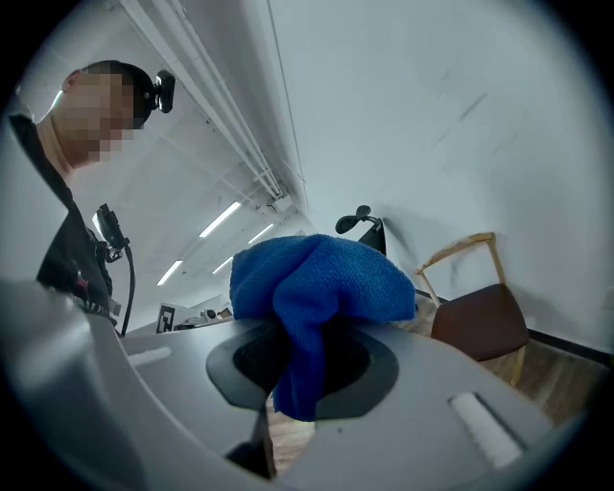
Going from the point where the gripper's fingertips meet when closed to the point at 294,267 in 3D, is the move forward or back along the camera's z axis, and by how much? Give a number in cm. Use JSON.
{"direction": "back", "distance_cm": 2.5}

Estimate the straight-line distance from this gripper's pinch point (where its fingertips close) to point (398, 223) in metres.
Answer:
1.08

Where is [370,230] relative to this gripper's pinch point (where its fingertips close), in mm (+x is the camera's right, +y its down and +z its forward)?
(419, -123, 789)

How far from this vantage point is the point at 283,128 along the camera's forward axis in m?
1.46

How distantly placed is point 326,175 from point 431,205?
1126 millimetres

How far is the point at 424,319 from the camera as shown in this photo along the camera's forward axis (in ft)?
3.12

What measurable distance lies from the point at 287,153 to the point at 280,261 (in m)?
2.46

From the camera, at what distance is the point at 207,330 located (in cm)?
6.0

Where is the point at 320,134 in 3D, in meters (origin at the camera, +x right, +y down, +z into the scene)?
(0.108, -0.848, 0.997)

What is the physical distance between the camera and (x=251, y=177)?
3451 millimetres

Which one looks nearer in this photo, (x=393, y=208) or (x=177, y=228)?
(x=393, y=208)

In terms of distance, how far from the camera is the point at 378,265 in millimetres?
80

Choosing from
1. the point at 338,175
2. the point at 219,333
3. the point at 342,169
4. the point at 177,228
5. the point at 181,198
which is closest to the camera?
the point at 219,333

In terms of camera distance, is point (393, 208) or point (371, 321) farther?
point (393, 208)

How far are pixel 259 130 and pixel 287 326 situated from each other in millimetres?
3293

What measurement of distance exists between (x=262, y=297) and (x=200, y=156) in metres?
3.27

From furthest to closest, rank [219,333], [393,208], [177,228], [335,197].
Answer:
[177,228] → [335,197] → [393,208] → [219,333]

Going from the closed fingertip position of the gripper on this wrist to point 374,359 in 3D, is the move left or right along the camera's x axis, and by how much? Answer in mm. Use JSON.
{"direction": "right", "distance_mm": 34}

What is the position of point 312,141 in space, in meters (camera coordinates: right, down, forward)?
(0.046, -0.933, 1.194)

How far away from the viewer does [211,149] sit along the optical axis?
216.7 cm

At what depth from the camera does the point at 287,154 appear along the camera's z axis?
6.942 feet

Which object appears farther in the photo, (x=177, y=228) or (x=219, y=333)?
(x=177, y=228)

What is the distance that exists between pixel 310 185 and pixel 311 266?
2361mm

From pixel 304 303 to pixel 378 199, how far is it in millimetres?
1098

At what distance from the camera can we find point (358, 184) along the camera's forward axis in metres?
1.09

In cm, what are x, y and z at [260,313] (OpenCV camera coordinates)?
(-3.1, 4.7, 8.7)

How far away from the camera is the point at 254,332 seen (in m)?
0.07
